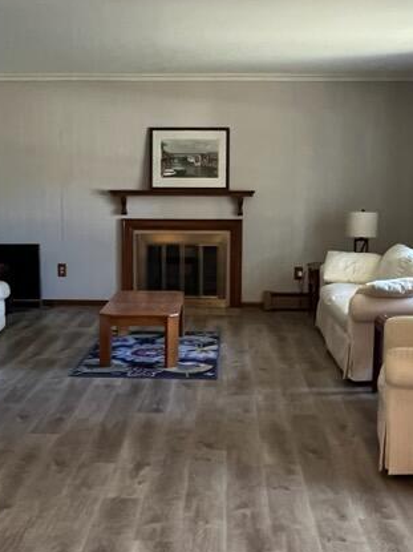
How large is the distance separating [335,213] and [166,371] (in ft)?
10.5

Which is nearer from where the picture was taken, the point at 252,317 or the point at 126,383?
the point at 126,383

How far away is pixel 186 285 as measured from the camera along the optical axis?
305 inches

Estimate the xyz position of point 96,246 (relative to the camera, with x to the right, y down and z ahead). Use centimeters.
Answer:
(-114, -30, 769)

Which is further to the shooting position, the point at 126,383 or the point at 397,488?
the point at 126,383

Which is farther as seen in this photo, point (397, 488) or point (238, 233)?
point (238, 233)

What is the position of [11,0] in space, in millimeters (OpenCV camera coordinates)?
(-1127, -1586, 4304)

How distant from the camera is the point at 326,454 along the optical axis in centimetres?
378

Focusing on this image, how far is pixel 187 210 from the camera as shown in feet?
25.2

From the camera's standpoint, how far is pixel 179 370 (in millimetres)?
5256

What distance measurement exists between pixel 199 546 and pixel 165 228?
16.6 ft

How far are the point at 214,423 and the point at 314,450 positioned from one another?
623 millimetres

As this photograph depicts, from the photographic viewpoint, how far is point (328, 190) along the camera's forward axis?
7632 millimetres

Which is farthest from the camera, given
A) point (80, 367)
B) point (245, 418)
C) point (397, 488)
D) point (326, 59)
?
point (326, 59)

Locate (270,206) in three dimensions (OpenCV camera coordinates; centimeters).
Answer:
(65, -70, 765)

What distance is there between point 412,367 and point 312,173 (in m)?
4.47

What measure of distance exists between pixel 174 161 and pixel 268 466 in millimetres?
4503

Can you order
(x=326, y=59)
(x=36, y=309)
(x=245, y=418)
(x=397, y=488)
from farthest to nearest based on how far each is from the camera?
(x=36, y=309) → (x=326, y=59) → (x=245, y=418) → (x=397, y=488)

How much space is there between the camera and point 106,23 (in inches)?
194

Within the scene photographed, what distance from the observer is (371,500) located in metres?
3.25

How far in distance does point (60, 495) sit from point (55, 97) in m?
5.18

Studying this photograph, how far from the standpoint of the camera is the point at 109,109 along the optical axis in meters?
7.54

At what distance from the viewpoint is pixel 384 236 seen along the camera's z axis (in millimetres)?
7695
